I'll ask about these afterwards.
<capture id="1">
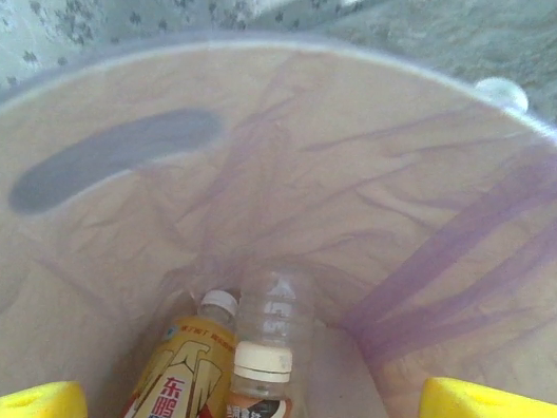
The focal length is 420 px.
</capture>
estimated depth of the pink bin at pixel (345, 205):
0.200 m
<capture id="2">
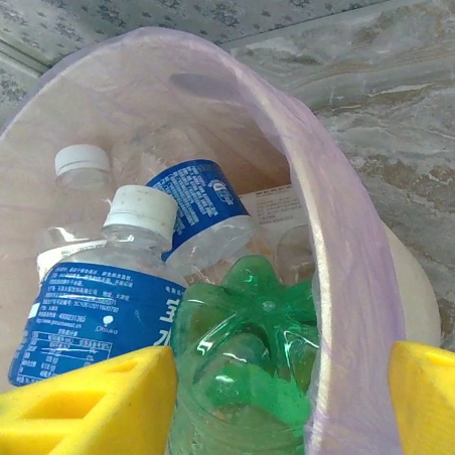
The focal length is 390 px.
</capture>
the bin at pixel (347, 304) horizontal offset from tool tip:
right: 0.019 m
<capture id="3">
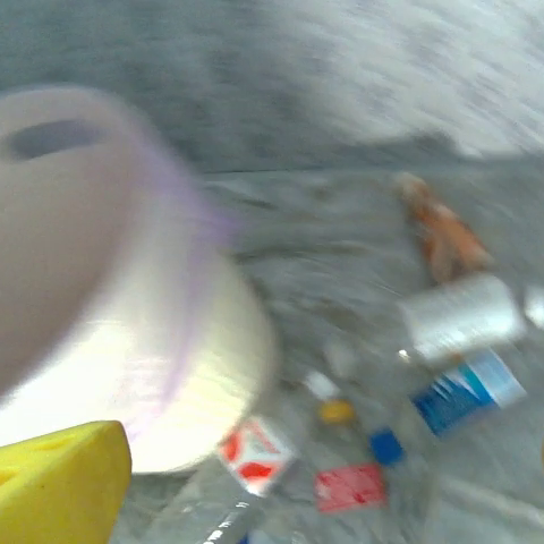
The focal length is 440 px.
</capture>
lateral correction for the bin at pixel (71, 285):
left: 0.250 m
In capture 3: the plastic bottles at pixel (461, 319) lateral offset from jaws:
right: 0.122 m
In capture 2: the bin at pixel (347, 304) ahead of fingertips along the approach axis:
0.021 m
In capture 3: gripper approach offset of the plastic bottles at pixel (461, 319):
0.290 m
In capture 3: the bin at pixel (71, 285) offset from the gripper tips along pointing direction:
0.308 m
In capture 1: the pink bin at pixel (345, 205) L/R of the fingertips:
right
